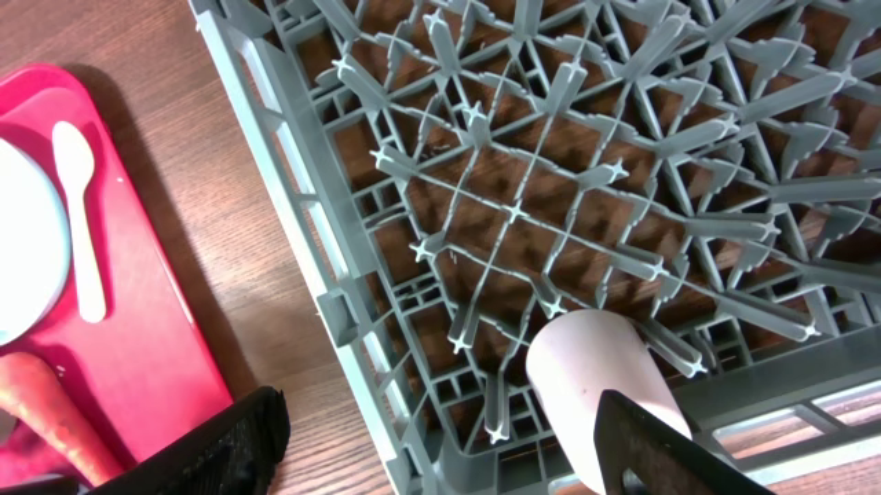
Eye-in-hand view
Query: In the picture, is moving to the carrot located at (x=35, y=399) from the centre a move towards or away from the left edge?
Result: Towards.
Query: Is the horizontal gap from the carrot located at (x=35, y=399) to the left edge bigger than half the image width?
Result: No.
